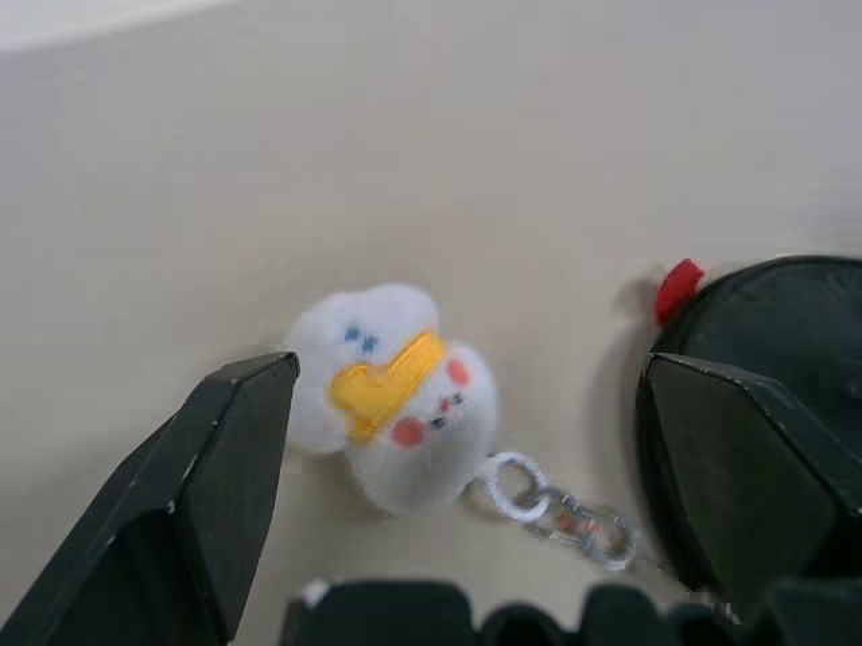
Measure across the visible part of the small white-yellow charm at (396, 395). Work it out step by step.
Real size ≈ 6.7 cm
Edge pixels: (297, 323), (482, 458)
Size in the image = √((482 - 297)² + (458 - 323)²) = 229 px
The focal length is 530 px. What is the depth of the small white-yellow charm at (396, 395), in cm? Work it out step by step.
Distance = focal length × real size / size in the image = 530 × 6.7 / 229 = 15.5 cm
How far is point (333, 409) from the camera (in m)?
0.149
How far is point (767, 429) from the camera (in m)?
0.070
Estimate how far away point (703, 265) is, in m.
0.208
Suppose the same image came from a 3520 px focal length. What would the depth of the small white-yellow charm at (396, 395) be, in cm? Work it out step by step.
Distance = focal length × real size / size in the image = 3520 × 6.7 / 229 = 103.0 cm
